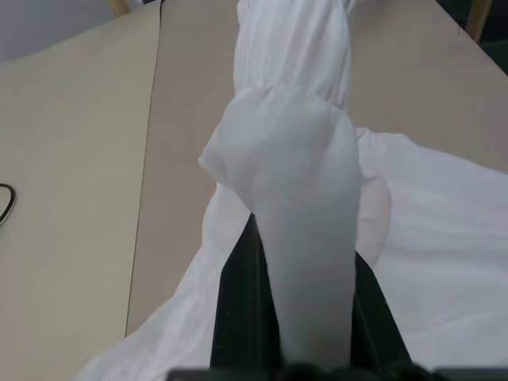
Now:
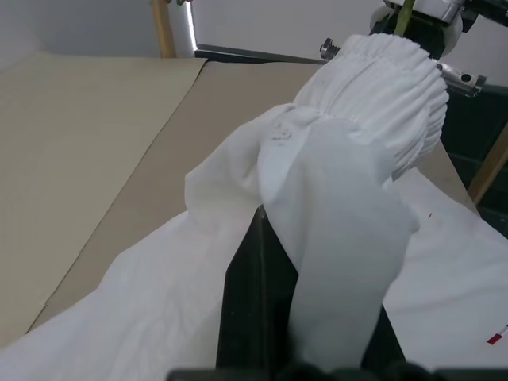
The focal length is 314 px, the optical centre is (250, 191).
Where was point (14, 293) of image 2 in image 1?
[94, 253]
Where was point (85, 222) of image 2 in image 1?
[121, 182]
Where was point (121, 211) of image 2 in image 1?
[146, 161]
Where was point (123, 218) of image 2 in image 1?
[151, 166]
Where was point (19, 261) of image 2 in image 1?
[84, 231]
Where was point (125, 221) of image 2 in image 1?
[153, 167]
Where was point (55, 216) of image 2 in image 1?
[94, 187]
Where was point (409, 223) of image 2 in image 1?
on the gripper
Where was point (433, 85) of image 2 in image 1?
out of view
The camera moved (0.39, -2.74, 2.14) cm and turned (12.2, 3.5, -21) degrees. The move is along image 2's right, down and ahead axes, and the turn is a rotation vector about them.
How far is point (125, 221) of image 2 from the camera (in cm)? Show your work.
In image 1: (153, 167)
Lens distortion: small
Without the rotation = (153, 167) rotated by (-12.2, -3.5, 21) degrees = (136, 195)
Disparity in y = 195 - 221 = -26 px
Pixels from centre = 195 - 191 = 4 px
Depth = (focal length * move down - pixels from centre * move ahead) / disparity = (314 * (-2.74) - 4 * 2.14) / (-26) = (-860.36 - 8.56) / (-26) = -868.92 / (-26) = 33.4 cm
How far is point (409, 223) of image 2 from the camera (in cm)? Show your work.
In image 1: it moves with the camera, so can't triangulate
Depth ~ 7.5 cm
